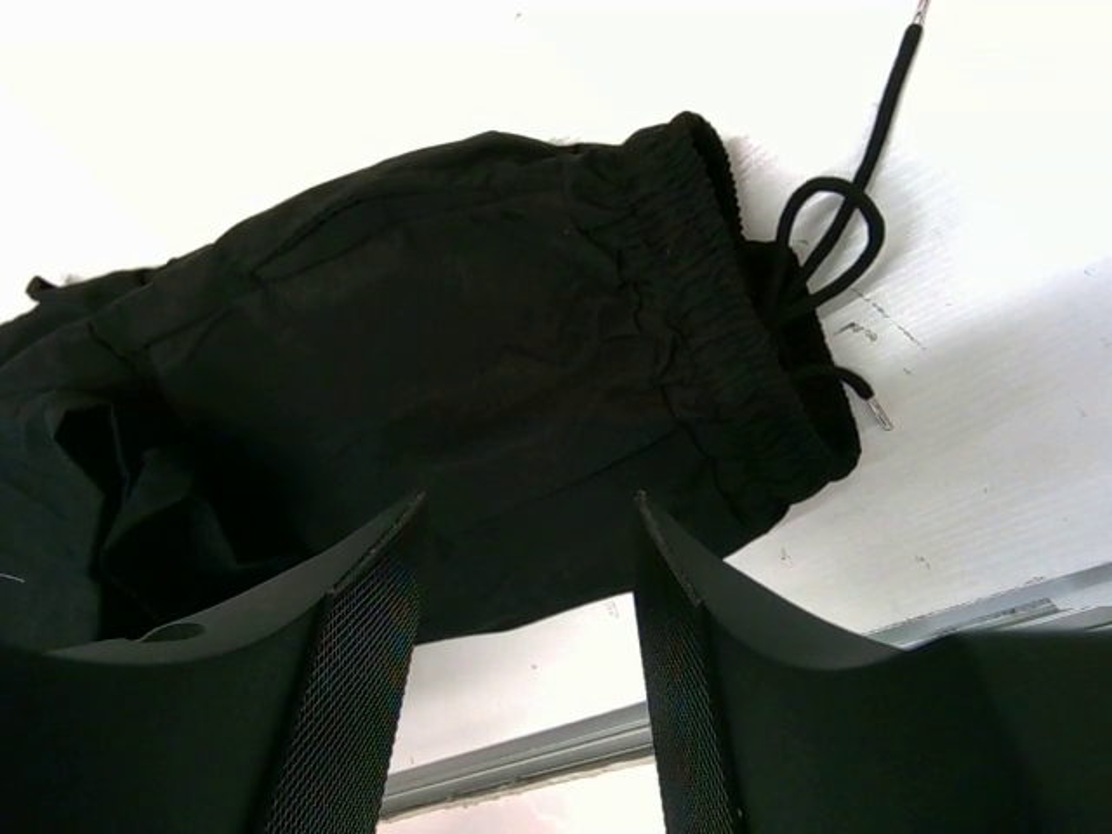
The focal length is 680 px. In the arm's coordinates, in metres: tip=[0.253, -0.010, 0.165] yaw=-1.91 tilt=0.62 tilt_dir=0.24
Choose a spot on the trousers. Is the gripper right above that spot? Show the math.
Trousers: at (469, 348)
Going straight down, the gripper lands at: (649, 369)
Offset right in the image ≈ -0.080 m
Offset up in the image ≈ -0.005 m (measured parallel to the ground, though from here the point appears above the landing spot)
Image right, in the arm's axes = (cos(yaw), sin(yaw)) = (cos(-1.91), sin(-1.91)) = (-0.333, -0.943)
Image up, in the arm's axes = (-sin(yaw), cos(yaw)) = (0.943, -0.333)
Move = offset right × image right + offset up × image up = -0.080 × (-0.333, -0.943) + (-0.005) × (0.943, -0.333) = (0.022, 0.077) m
Goal = tip + move = (0.253, -0.010) + (0.022, 0.077) = (0.275, 0.067) m
Length of the move = √(0.022² + 0.077²) = 0.080 m
Lined up (within 0.02 m)? 0.080 ≥ 0.02, so no
